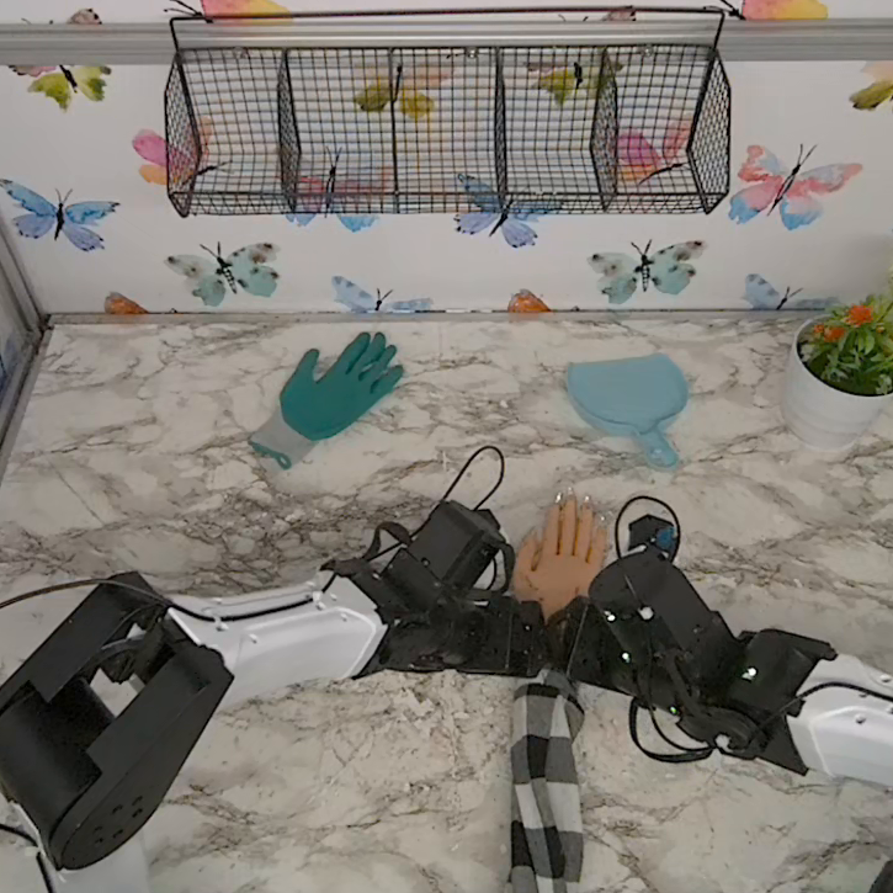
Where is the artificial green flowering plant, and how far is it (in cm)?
(844, 345), 97.1 cm
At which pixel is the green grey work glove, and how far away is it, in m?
(314, 407), 1.135 m
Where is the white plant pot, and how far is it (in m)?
(850, 383), 1.031 m
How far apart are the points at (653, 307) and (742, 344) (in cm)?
13.2
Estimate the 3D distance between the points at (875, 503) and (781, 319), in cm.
29.2
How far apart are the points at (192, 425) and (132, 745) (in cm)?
69.7
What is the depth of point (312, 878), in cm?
80.9
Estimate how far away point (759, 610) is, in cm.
97.2
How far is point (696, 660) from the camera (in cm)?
64.0
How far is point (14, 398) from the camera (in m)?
1.21
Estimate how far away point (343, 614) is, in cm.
62.7
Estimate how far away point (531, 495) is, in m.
1.06
